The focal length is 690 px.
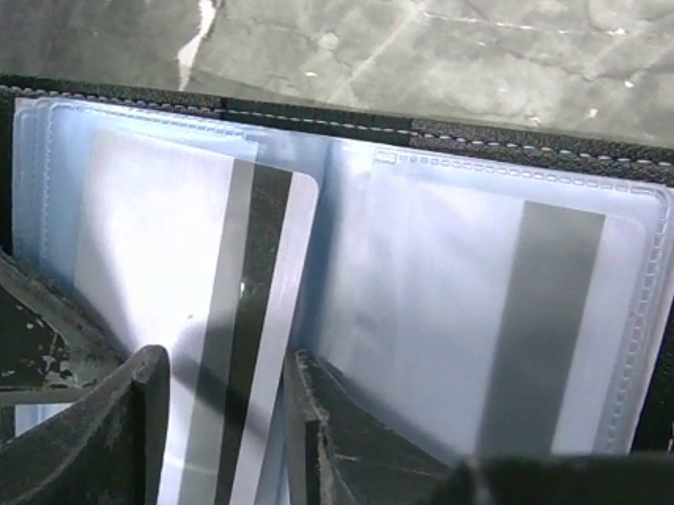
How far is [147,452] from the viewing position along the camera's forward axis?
115 mm

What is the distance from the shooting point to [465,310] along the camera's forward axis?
0.131 metres

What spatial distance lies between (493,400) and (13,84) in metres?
0.146

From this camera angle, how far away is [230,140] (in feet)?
0.494

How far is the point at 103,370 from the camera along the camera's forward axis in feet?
0.490

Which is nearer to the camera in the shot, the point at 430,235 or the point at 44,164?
the point at 430,235

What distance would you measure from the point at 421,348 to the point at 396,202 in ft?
0.095

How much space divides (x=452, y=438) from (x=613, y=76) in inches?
2.75

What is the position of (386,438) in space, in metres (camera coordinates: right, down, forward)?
(0.006, 0.025, 0.093)

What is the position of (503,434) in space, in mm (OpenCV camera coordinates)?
(30, 34, 129)

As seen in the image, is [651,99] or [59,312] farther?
[59,312]

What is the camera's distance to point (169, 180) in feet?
0.498

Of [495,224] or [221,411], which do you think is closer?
[495,224]

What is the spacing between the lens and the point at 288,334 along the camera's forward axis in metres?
0.148

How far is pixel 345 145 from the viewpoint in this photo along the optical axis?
141 millimetres

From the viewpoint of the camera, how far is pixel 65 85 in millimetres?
173

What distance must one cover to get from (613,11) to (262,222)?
0.242 ft

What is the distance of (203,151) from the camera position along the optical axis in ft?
0.493

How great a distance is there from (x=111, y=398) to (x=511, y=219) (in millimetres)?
76

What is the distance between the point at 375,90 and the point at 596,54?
0.040m

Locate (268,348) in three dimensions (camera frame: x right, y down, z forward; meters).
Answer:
(-0.015, 0.021, 0.148)
